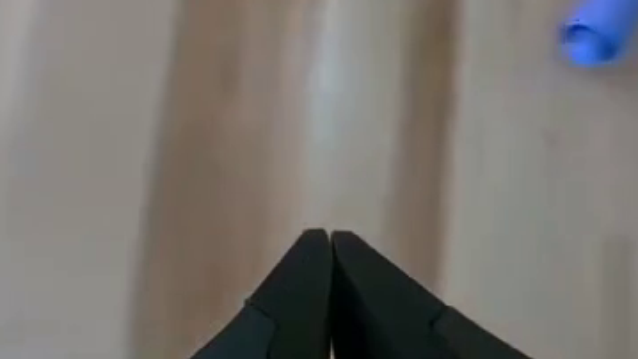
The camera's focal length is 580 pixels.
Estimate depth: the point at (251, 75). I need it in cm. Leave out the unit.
17.3
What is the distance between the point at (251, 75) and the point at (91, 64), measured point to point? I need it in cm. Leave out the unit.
4.9
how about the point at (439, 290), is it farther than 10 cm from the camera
yes
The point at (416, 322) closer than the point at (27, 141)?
yes
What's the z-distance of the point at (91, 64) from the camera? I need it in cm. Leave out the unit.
16.9
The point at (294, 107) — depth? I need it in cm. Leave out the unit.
17.3
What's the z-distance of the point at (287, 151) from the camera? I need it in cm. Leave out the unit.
17.1
